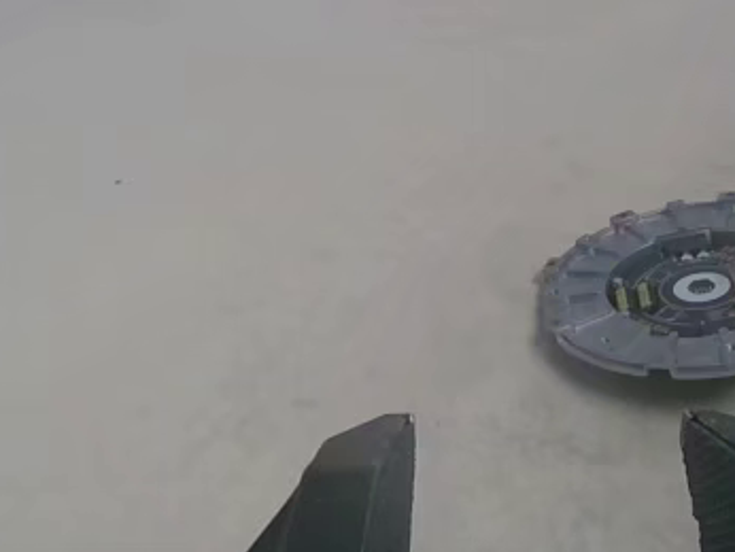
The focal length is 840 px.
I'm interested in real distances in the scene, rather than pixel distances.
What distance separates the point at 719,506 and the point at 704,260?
0.134m

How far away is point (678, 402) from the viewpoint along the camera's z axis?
0.624 feet

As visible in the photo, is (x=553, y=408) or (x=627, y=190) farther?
(x=627, y=190)

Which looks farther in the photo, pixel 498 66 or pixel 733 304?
pixel 498 66

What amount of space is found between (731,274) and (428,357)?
0.255ft

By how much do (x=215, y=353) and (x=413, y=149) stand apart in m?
0.117

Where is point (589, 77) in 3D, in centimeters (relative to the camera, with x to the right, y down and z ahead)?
(8.9, -8.0, 33.9)

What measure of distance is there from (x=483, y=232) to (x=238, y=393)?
0.304 ft

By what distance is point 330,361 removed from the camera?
0.213 metres

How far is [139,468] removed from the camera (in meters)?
0.189

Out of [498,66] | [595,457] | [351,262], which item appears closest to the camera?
[595,457]

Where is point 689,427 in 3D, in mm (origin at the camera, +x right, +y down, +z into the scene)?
(39, 18, 97)

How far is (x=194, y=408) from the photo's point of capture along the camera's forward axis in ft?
0.665

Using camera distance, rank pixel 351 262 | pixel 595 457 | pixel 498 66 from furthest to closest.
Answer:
pixel 498 66 → pixel 351 262 → pixel 595 457

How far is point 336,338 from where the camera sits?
0.722 ft

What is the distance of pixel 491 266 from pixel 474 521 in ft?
0.306

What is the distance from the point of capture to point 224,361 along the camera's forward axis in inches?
8.47

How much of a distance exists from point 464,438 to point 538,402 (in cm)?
2.2

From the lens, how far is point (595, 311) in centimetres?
19.6

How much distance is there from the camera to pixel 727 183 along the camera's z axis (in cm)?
26.7

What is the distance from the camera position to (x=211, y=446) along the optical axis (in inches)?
7.59

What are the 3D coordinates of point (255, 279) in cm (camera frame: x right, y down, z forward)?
(-3.1, 0.1, 24.2)

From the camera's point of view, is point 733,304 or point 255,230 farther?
point 255,230
